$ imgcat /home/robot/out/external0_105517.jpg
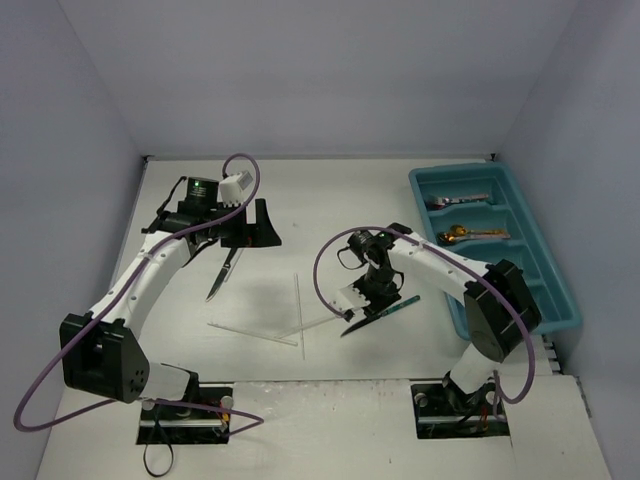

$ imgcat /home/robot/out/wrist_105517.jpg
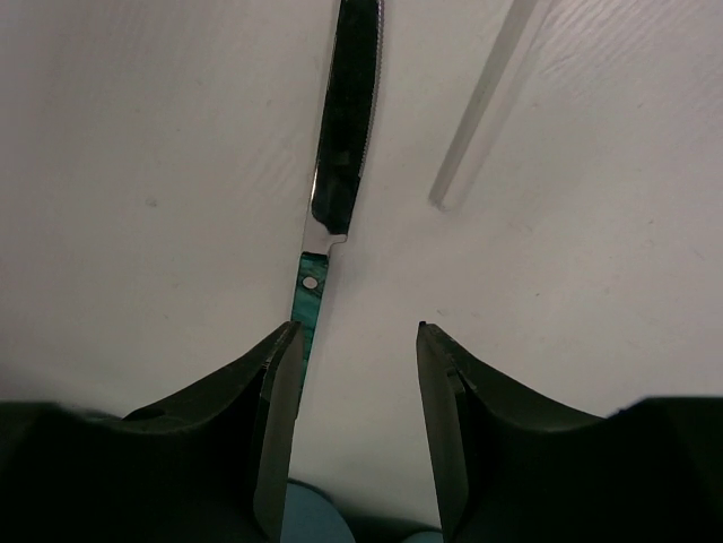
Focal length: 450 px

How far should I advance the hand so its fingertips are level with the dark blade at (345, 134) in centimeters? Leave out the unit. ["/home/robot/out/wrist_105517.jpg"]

5.3

